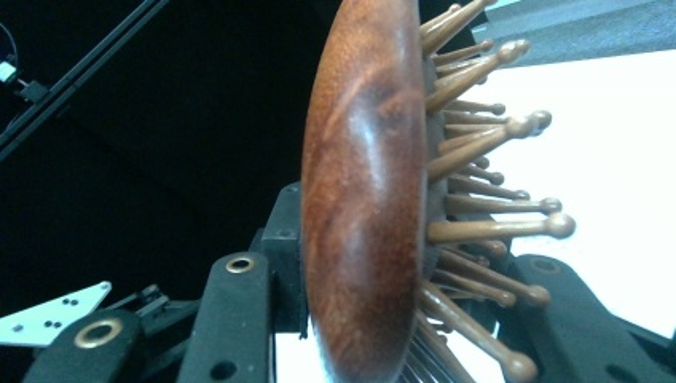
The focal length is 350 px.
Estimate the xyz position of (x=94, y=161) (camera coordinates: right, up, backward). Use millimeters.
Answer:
(-691, 83, -980)

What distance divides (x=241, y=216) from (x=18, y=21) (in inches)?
30.64

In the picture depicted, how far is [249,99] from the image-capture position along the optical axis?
3.825ft

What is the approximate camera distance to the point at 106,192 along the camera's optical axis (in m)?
1.012

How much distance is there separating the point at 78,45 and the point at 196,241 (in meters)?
0.656

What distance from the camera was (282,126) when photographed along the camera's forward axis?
1253 millimetres

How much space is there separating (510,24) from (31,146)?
1854 millimetres

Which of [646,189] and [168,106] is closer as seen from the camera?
[646,189]

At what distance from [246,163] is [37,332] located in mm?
972

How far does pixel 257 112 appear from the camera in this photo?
1.192 m

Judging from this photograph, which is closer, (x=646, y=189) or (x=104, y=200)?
(x=646, y=189)

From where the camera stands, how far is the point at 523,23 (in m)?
1.535

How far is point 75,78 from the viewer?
90.4cm

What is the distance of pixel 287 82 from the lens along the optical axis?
1.219 m

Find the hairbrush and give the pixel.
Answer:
(362, 198)

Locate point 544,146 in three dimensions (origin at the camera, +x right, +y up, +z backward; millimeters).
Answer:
(224, 49, -372)

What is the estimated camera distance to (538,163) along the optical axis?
36.1 cm

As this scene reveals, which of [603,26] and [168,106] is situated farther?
[603,26]
